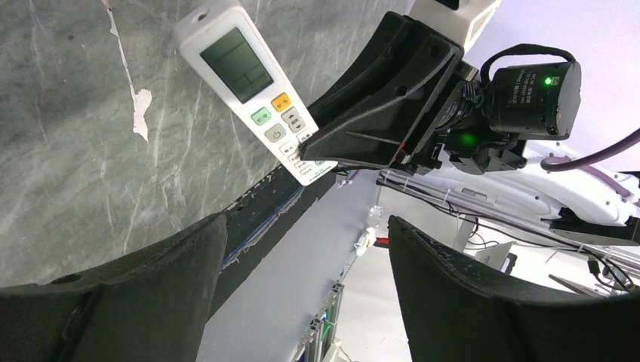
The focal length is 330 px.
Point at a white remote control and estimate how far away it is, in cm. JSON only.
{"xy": [220, 45], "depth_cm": 14.9}
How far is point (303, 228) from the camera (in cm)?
51.4
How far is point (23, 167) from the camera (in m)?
0.16
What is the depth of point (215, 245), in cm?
13.4
